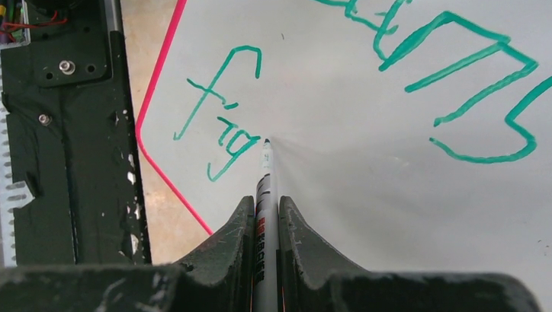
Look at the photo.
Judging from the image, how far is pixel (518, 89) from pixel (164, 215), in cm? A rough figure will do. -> 28 centimetres
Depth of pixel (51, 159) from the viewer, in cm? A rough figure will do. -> 31 centimetres
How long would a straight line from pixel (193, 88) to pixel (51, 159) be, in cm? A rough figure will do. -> 18 centimetres
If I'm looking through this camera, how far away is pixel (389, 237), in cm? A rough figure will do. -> 18 centimetres
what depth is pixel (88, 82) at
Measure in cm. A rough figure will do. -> 31 centimetres
